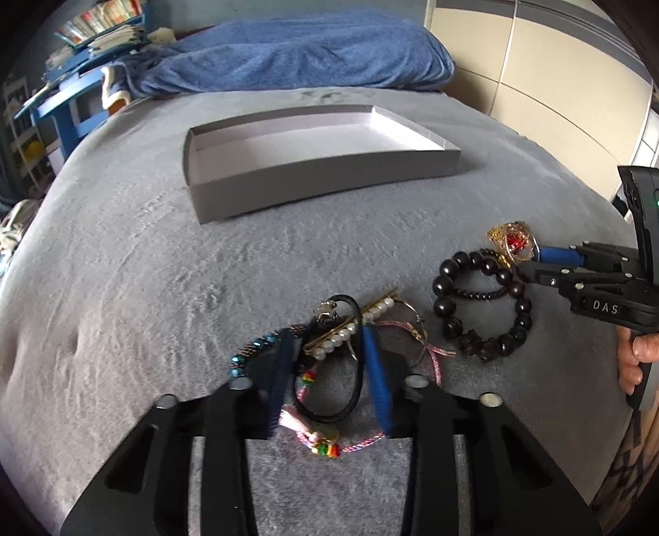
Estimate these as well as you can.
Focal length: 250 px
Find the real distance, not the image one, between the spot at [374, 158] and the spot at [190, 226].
0.167 m
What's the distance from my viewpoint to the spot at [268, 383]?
0.074 m
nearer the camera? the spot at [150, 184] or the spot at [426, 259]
the spot at [426, 259]
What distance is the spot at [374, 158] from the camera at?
0.206 m
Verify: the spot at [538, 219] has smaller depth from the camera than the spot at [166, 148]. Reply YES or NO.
YES
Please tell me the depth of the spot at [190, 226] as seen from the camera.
0.184 m
